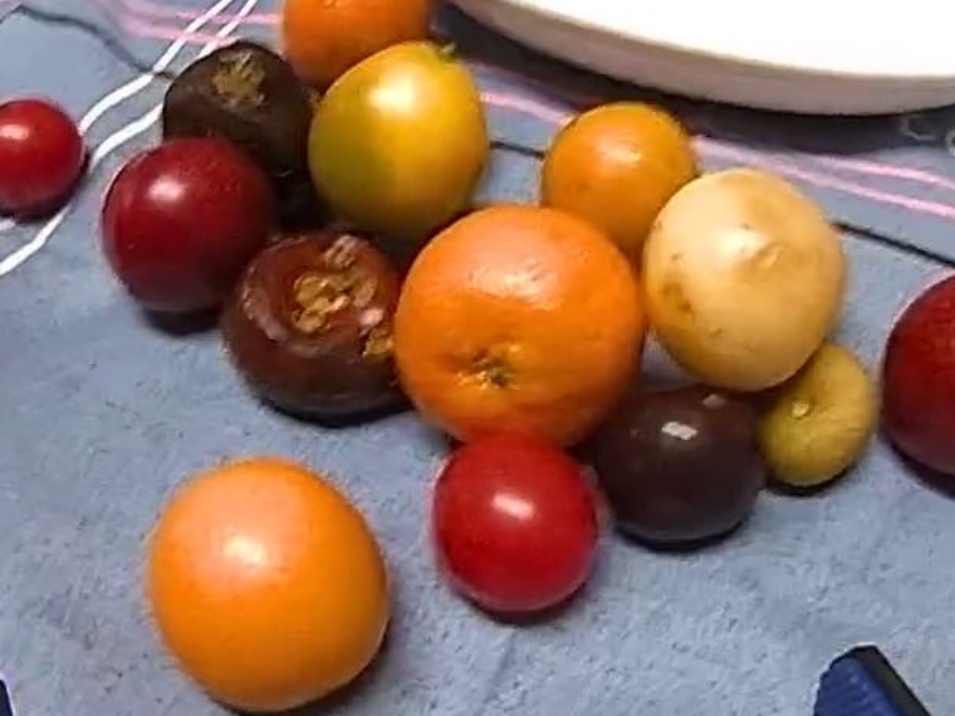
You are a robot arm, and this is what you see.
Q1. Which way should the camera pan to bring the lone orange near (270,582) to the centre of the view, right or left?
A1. left

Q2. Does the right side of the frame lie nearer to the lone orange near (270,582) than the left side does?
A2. no

